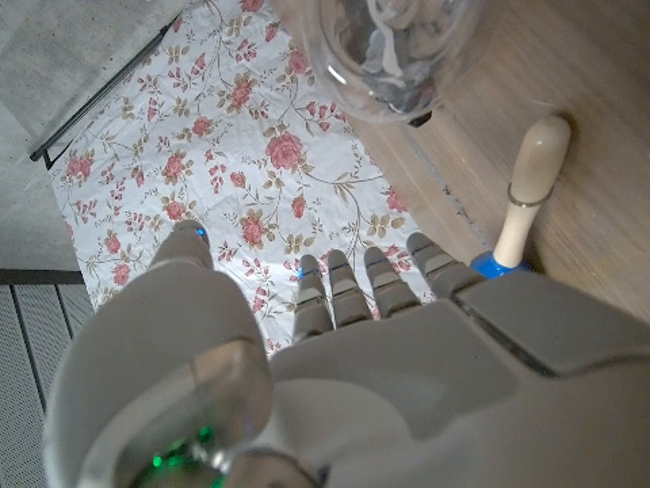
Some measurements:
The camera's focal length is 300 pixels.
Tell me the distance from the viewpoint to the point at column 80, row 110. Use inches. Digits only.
34.5
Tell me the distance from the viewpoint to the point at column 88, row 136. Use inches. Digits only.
32.9
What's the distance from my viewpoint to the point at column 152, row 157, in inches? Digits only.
30.3
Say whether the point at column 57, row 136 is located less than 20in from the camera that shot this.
Nope
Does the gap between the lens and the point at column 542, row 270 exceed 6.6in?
Yep
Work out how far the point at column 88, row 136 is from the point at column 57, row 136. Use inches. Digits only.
6.7
